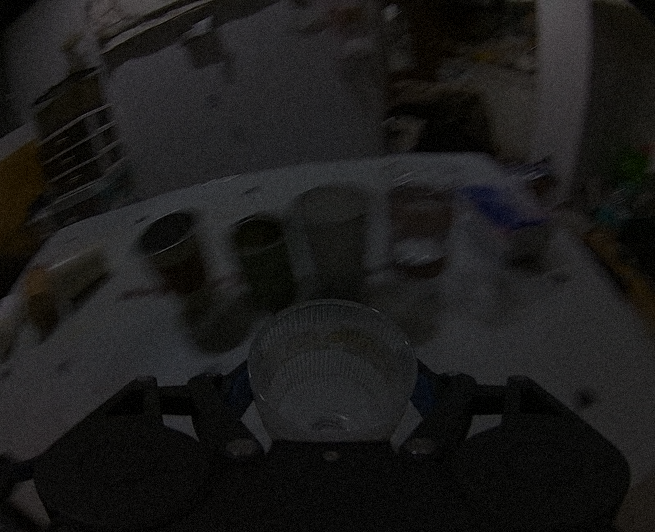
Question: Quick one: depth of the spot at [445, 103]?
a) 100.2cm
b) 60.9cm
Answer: a)

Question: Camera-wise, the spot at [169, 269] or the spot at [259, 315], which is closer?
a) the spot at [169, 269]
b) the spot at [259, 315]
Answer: a)

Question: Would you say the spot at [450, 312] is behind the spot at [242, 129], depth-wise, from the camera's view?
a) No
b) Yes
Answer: a)

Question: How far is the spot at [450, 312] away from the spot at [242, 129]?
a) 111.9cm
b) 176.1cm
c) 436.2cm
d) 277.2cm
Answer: a)

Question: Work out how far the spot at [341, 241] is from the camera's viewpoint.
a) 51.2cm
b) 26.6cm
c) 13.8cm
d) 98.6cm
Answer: b)

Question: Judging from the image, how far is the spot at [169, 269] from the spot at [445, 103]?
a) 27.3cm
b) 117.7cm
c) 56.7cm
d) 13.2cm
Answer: b)

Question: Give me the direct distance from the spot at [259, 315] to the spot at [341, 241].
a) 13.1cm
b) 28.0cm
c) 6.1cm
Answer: a)

